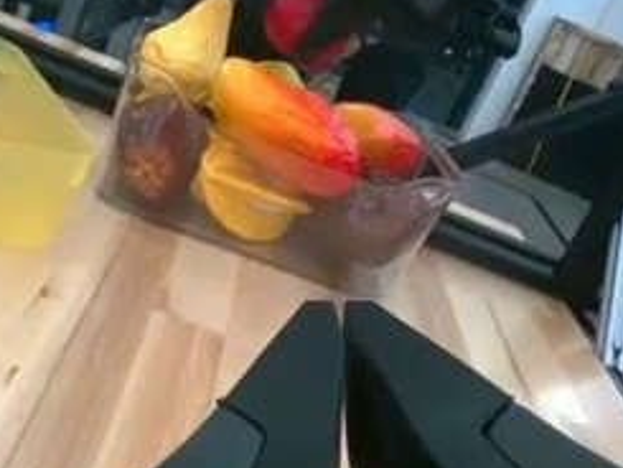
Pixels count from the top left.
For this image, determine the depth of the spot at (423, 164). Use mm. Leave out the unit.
663
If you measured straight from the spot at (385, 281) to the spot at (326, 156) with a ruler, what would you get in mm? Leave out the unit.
111
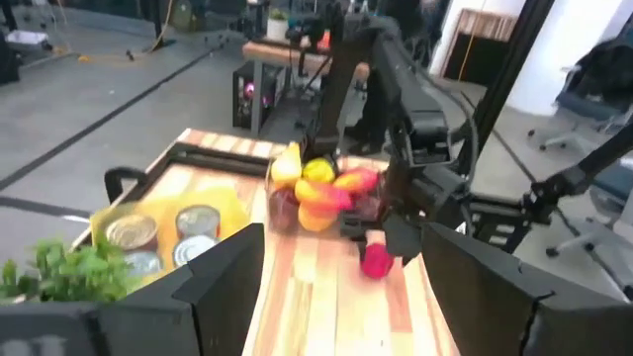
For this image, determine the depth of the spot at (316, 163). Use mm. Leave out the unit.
703
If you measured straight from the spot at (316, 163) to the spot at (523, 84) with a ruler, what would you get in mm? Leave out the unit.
4172
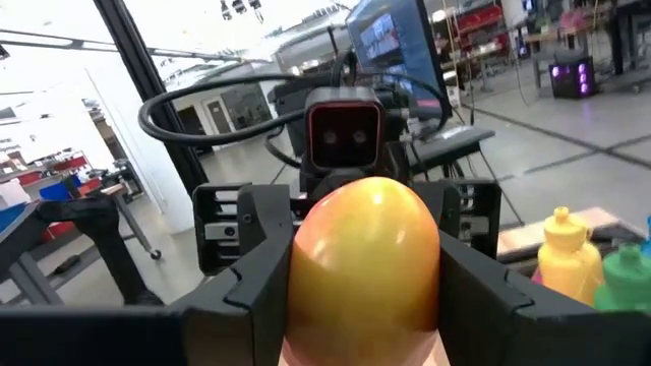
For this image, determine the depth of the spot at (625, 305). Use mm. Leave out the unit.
358
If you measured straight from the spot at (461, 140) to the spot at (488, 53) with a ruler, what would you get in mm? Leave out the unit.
5608
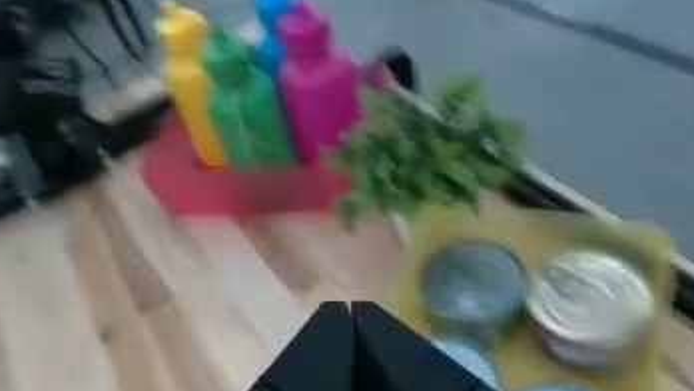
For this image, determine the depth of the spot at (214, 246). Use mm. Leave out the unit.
676
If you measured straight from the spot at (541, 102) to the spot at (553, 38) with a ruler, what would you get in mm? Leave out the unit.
427
